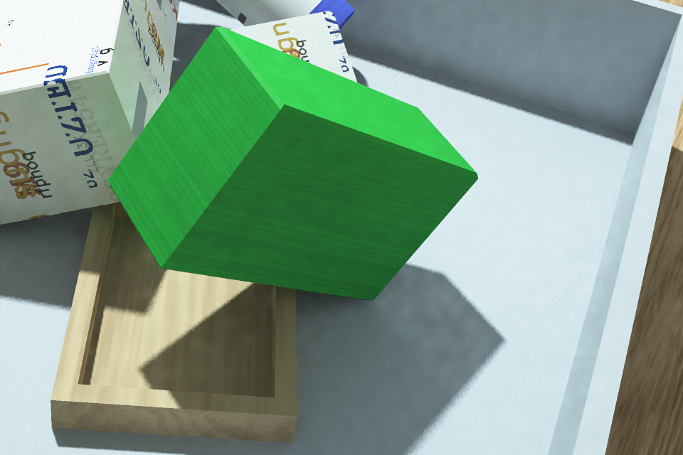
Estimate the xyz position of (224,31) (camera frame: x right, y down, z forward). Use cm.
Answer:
(-3.8, -6.4, 34.7)

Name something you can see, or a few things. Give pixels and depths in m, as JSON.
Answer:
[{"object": "block", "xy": [286, 174], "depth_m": 0.348}]

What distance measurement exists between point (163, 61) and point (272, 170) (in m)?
0.16

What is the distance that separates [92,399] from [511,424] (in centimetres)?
15.3

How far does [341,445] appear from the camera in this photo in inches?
14.87

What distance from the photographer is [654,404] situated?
1.379ft

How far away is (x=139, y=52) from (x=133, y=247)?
0.264 feet

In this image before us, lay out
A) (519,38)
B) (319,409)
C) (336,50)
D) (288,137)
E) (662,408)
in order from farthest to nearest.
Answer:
(519,38)
(336,50)
(662,408)
(319,409)
(288,137)

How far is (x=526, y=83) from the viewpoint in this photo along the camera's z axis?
0.57 m

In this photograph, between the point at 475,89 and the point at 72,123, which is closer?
the point at 72,123

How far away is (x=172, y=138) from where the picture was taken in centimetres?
35.4

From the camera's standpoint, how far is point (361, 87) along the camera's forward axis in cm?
40.2

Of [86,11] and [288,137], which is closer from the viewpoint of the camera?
[288,137]

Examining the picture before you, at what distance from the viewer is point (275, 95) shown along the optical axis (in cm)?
32.8

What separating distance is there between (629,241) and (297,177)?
12.0 cm

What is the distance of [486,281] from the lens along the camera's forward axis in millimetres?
458

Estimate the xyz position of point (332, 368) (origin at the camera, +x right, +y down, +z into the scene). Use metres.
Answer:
(-0.003, 0.054, 0.406)

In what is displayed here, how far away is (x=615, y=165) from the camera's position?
54.3cm
